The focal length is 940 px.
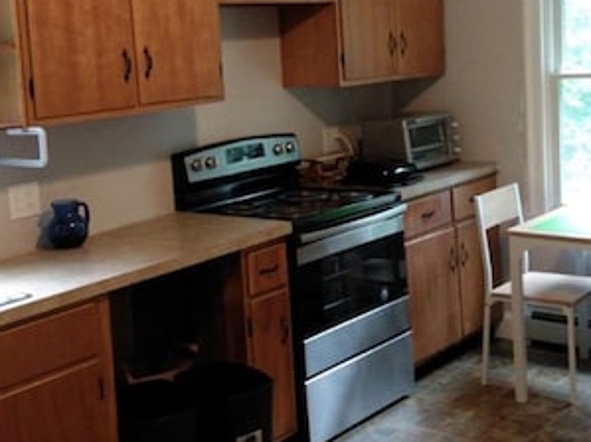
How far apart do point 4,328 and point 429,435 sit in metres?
1.83

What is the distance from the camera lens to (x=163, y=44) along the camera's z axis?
328cm

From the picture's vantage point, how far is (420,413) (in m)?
3.92

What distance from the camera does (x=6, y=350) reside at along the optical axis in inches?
101

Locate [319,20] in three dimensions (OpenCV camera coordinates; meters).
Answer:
(0.11, -0.89, 4.14)

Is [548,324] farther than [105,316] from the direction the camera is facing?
Yes

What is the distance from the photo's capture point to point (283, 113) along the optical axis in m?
4.32

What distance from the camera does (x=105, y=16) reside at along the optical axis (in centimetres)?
306

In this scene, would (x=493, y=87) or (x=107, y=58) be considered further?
(x=493, y=87)

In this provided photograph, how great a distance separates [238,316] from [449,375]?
140 cm

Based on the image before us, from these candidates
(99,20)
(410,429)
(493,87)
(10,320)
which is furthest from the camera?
(493,87)

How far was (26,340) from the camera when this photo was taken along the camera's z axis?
8.55ft

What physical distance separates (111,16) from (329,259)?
1.21m

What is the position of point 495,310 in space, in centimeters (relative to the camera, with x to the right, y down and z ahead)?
(99, 44, 475)

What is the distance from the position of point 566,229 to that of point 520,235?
181 millimetres

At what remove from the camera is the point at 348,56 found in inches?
164

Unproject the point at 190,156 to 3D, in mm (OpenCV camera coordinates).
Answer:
(-422, -260, 3768)

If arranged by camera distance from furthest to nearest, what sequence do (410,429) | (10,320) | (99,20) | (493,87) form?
(493,87) → (410,429) → (99,20) → (10,320)

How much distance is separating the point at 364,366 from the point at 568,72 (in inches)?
69.5

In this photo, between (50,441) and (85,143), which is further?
(85,143)

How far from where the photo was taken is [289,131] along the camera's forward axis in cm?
436

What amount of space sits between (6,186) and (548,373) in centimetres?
253

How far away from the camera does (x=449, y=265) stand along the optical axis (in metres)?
4.36
